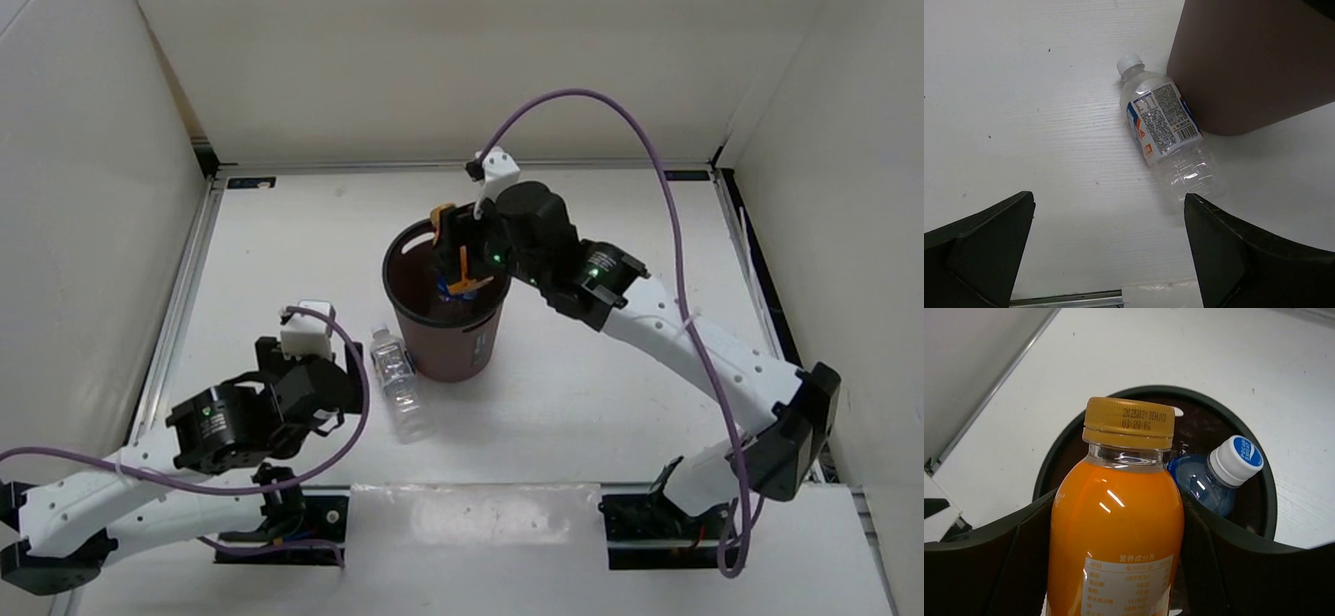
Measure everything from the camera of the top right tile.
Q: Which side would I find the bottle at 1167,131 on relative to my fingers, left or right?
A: right
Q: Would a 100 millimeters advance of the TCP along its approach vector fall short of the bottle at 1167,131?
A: yes
